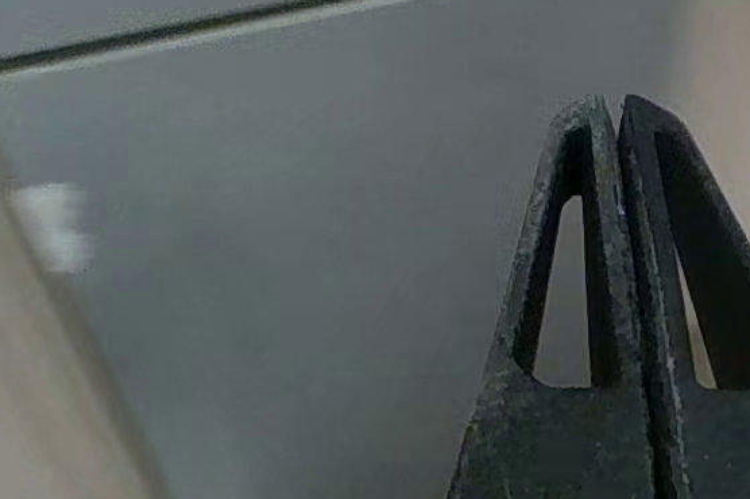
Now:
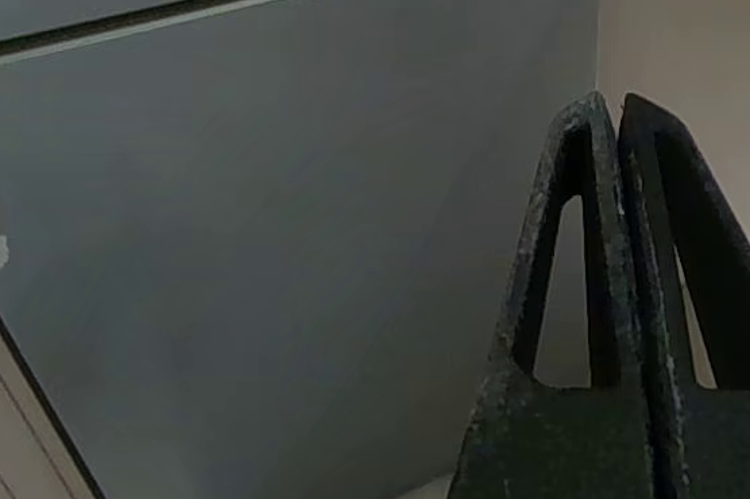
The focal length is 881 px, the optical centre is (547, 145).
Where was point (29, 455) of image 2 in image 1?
[93, 444]
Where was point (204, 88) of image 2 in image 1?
[281, 94]
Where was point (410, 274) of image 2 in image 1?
[474, 286]
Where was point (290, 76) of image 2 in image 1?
[367, 85]
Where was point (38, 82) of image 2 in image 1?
[121, 84]
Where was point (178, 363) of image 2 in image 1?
[242, 364]
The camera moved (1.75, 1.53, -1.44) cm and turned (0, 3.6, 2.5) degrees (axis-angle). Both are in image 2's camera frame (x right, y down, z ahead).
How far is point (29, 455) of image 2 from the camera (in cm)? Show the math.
Same point in image 1: (93, 444)
Lens distortion: too large to triangulate
Depth by eye ≈ 88.6 cm
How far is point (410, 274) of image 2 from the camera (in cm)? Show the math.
Same point in image 1: (474, 286)
Lens distortion: small
With the camera's turn undone = (474, 286) rotated by (0, -3.6, -2.5) degrees = (424, 291)
Shift in y = 291 - 274 = 17 px
Pixels from centre = 291 - 145 = 146 px
Depth = (focal length * move down - pixels from centre * move ahead) / shift = (881 * 1.53 - 146 * (-1.44)) / 17 = (1347.93 - (-210.24)) / 17 = 1558.17 / 17 = 91.7 cm
